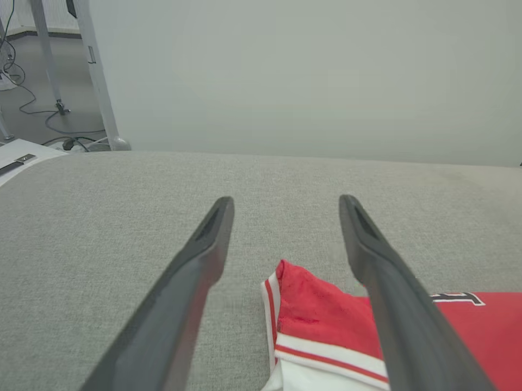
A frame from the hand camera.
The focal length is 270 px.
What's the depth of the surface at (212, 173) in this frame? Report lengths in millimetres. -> 369 mm
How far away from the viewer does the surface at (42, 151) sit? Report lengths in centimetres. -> 67.6 cm
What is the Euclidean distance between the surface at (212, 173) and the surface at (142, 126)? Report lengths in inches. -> 13.3 in
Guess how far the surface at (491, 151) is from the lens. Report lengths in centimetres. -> 63.6 cm
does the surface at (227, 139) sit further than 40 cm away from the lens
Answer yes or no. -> yes
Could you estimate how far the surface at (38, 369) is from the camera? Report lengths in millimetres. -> 180 mm
